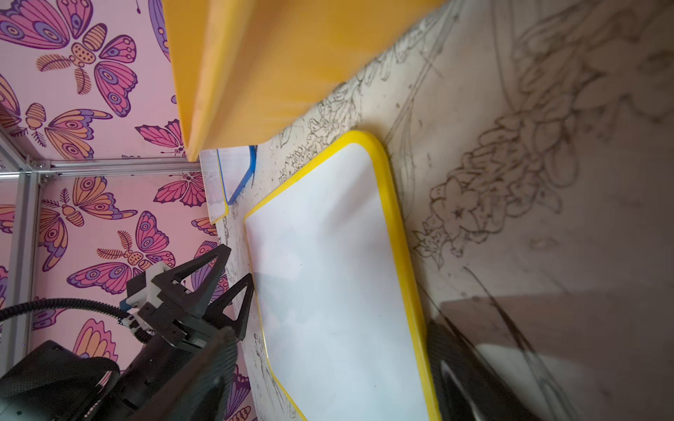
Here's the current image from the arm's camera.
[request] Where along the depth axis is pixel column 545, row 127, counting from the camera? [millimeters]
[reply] 63
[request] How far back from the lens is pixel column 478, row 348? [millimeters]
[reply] 86
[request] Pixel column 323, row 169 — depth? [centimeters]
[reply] 14.7
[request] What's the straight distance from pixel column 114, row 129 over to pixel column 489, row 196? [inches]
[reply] 32.6
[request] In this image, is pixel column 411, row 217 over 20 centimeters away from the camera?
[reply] No.
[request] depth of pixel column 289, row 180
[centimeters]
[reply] 19.6
